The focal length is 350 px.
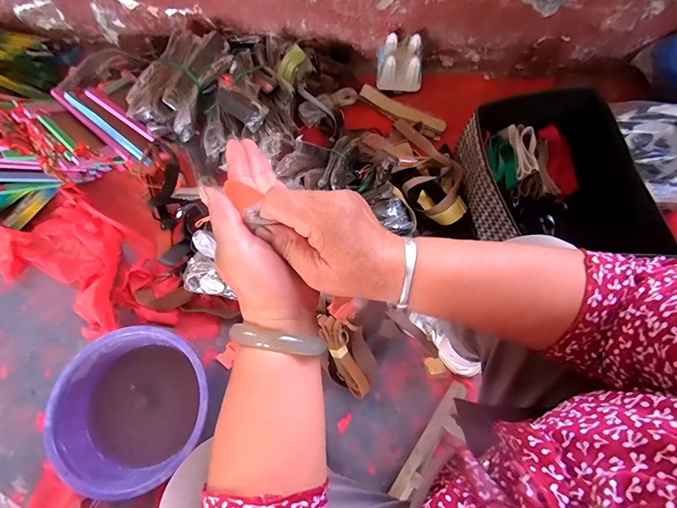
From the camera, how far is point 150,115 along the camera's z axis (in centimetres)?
79.1

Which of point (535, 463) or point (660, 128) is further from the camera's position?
point (660, 128)

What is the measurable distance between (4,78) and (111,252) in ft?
1.92

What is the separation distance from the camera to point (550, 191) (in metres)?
0.86

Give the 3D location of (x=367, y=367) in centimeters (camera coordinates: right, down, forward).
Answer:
(6.1, 23.6, 71.8)

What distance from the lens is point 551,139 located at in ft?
2.92

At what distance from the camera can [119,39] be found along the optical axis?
1.04m

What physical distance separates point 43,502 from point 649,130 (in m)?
1.56

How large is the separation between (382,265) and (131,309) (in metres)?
0.77

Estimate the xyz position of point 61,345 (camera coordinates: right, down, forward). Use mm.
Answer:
(-641, 211, 798)

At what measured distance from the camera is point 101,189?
2.998ft

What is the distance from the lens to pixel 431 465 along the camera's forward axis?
0.68 m

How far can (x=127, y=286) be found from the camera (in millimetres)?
810

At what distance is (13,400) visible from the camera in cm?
75.2

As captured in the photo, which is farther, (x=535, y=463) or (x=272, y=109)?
(x=272, y=109)

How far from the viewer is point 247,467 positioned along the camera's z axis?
0.22 meters

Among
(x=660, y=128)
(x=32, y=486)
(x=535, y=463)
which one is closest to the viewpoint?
(x=535, y=463)

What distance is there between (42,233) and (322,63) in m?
0.85

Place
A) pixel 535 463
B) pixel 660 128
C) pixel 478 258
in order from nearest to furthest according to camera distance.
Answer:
pixel 535 463 → pixel 478 258 → pixel 660 128

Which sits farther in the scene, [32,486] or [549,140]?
[549,140]

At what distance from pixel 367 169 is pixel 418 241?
584mm

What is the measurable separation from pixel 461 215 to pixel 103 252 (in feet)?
2.85

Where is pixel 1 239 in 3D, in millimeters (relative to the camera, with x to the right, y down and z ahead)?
(-804, -34, 824)
